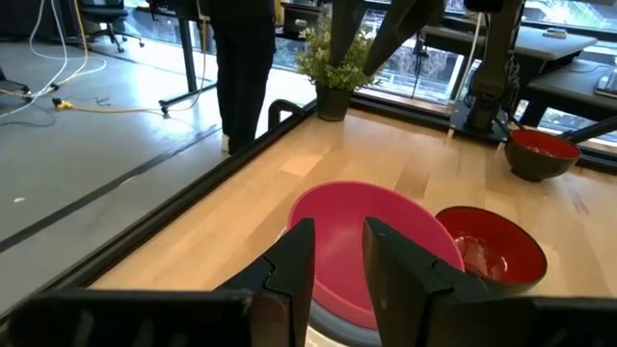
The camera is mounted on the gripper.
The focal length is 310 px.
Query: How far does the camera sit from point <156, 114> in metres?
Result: 2.49
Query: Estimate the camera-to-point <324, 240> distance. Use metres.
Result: 0.31
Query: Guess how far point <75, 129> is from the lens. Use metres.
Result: 2.16
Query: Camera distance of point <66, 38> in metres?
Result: 3.52
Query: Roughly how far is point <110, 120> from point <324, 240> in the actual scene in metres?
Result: 2.57
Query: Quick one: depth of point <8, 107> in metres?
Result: 2.32
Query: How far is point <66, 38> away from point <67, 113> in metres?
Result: 1.87
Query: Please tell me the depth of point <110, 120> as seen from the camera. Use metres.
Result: 2.32
